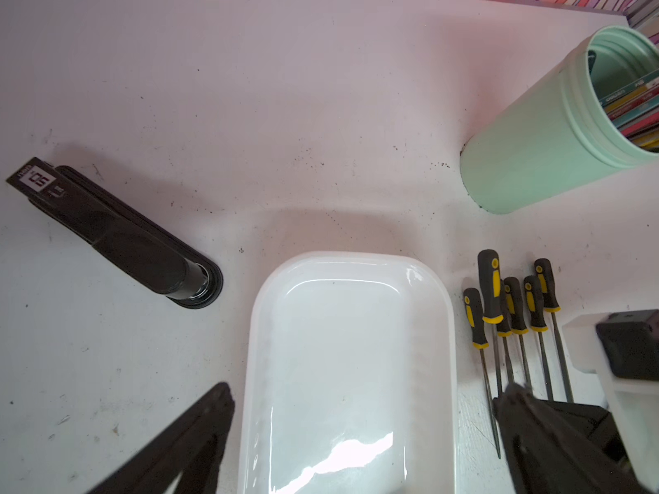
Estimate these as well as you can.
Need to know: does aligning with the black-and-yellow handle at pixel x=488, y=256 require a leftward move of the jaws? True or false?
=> False.
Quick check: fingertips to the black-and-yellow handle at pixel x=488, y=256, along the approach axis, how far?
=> 16.8cm.
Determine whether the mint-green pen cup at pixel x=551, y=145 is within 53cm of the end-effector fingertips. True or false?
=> True.
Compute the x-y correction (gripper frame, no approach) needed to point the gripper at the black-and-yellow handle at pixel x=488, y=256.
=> Right by 11.8cm / down by 4.2cm.
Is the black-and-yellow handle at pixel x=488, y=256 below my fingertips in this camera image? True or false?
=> False.
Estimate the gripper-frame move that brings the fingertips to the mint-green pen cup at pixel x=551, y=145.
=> Right by 15.8cm / up by 5.2cm / forward by 18.2cm.
